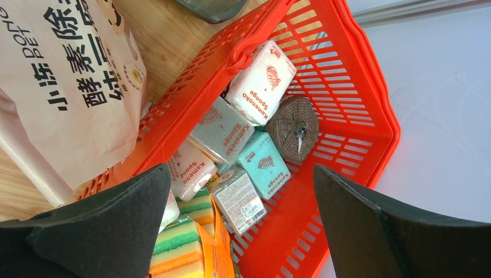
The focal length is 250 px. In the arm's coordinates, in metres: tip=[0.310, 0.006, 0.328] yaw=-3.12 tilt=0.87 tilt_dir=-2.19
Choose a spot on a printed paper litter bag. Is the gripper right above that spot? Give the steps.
Printed paper litter bag: pixel (72, 69)
Going straight down, the gripper lands at: (183, 142)
Gap right in the picture: about -0.072 m
Gap up in the picture: about 0.062 m
Picture right, in the arm's axes = (cos(yaw), sin(yaw)) = (cos(-3.12), sin(-3.12)) = (-1.000, -0.022)
Picture up, in the arm's axes = (-sin(yaw), cos(yaw)) = (0.022, -1.000)
Move = gap right * picture right + gap up * picture up = -0.072 * (-1.000, -0.022) + 0.062 * (0.022, -1.000) = (0.073, -0.060) m
Goal = tip + move = (0.310, 0.006) + (0.073, -0.060) = (0.383, -0.054) m
Length of the move = sqrt(0.073^2 + (-0.060)^2) = 0.094 m
Lined up (within 0.02 m)? 0.094 >= 0.02, so no
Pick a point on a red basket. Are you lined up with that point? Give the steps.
Red basket: pixel (312, 28)
Going straight down, the gripper lands at: (183, 142)
Gap right in the picture: about 0.201 m
Gap up in the picture: about 0.118 m
Picture right, in the arm's axes = (cos(yaw), sin(yaw)) = (cos(-3.12), sin(-3.12)) = (-1.000, -0.022)
Picture up, in the arm's axes = (-sin(yaw), cos(yaw)) = (0.022, -1.000)
Move = gap right * picture right + gap up * picture up = 0.201 * (-1.000, -0.022) + 0.118 * (0.022, -1.000) = (-0.198, -0.122) m
Goal = tip + move = (0.310, 0.006) + (-0.198, -0.122) = (0.112, -0.116) m
Length of the move = sqrt((-0.198)^2 + (-0.122)^2) = 0.233 m
Lined up (within 0.02 m)? 0.233 >= 0.02, so no
